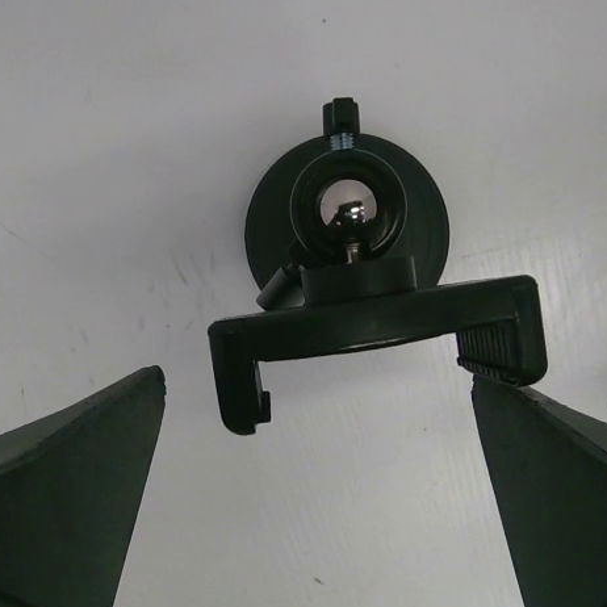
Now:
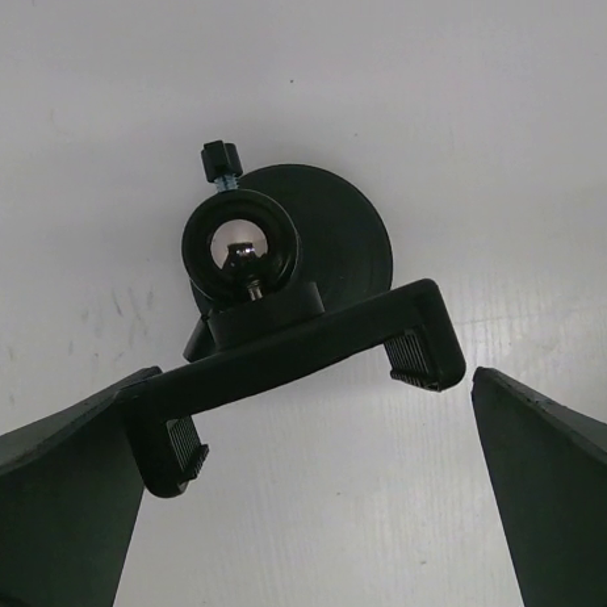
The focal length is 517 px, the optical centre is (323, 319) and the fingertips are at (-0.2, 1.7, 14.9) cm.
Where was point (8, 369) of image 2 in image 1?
[83, 352]
